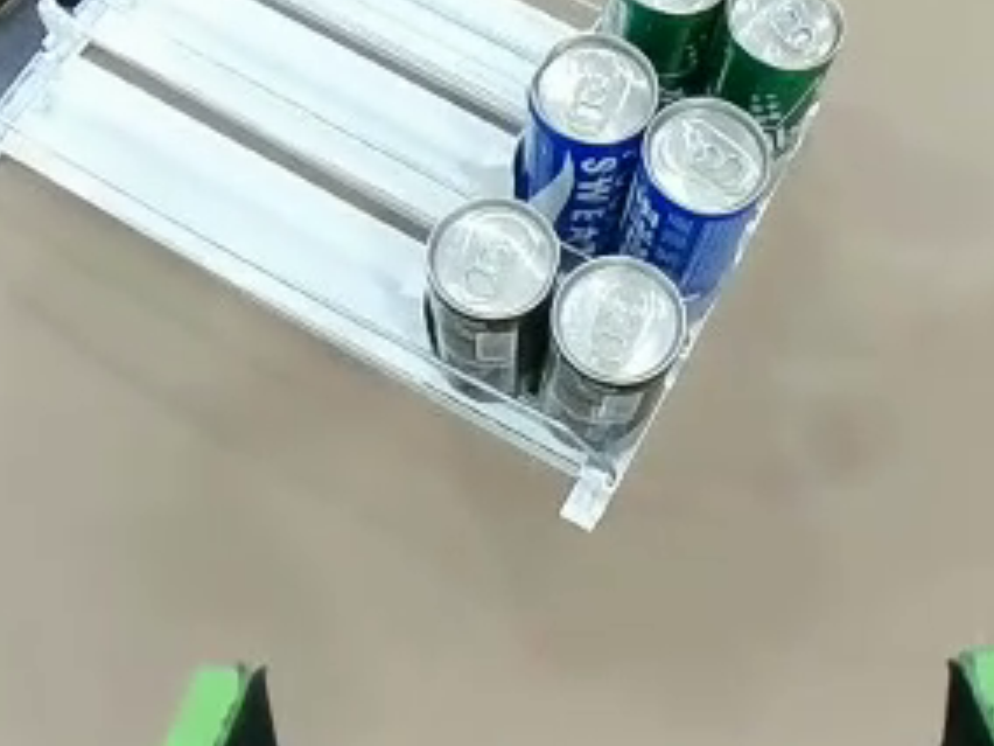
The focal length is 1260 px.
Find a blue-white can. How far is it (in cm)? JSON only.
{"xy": [705, 155], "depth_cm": 49.0}
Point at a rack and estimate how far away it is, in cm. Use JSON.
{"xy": [278, 89], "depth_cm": 63.4}
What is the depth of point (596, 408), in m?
0.508
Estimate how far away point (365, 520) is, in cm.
56.4
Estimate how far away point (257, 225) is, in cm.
60.5
